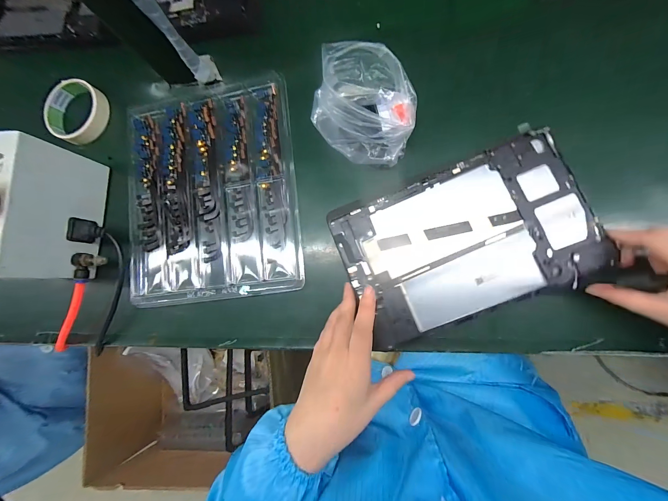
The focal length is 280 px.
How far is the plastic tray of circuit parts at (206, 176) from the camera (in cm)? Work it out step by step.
Opposite edges: (218, 84), (216, 300)
True size ≈ 27.6 cm
Size in pixels = √((218 − 216)² + (300 − 84)²) = 216 px
Distance from the camera = focal length × true size ÷ size in pixels = 280 × 27.6 ÷ 216 = 35.8 cm
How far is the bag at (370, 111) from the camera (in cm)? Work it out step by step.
Opposite edges: (365, 41), (365, 165)
True size ≈ 13.8 cm
Size in pixels = 165 − 41 = 124 px
Distance from the camera = focal length × true size ÷ size in pixels = 280 × 13.8 ÷ 124 = 31.2 cm
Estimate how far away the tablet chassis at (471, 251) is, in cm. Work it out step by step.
Opposite edges: (356, 292), (582, 192)
True size ≈ 25.3 cm
Size in pixels = √((582 − 356)² + (292 − 192)²) = 247 px
Distance from the camera = focal length × true size ÷ size in pixels = 280 × 25.3 ÷ 247 = 28.7 cm
